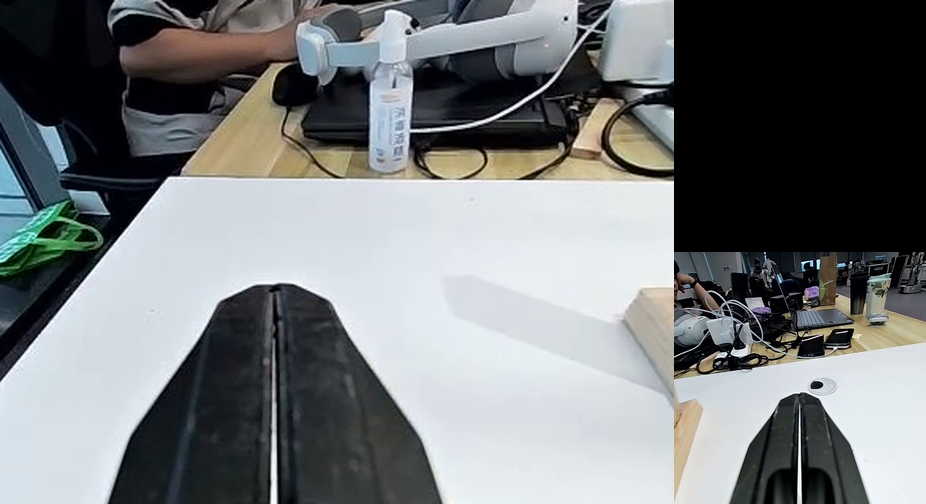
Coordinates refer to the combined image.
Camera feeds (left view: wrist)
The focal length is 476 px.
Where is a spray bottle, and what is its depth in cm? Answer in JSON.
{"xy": [390, 97], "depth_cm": 43.4}
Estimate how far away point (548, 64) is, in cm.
50.2
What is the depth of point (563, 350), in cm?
28.0
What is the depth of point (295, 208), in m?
0.437
